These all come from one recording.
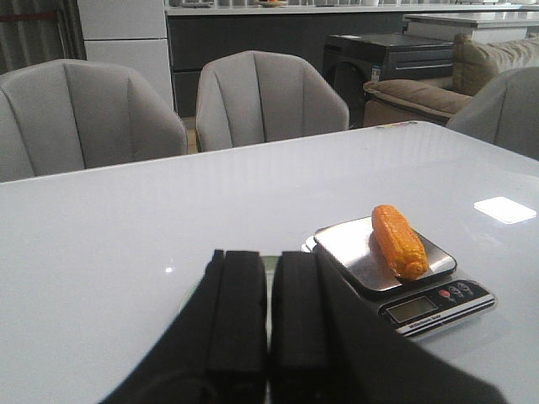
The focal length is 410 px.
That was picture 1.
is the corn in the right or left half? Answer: right
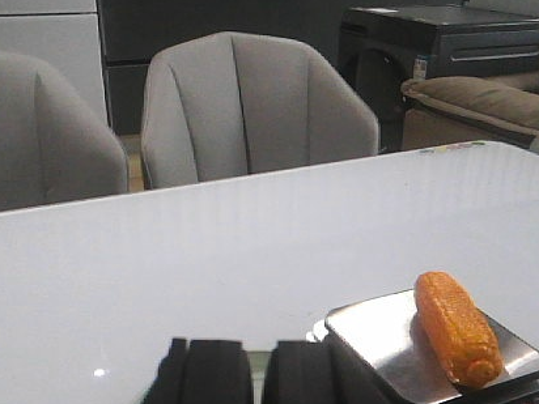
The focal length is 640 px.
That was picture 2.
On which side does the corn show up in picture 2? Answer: right
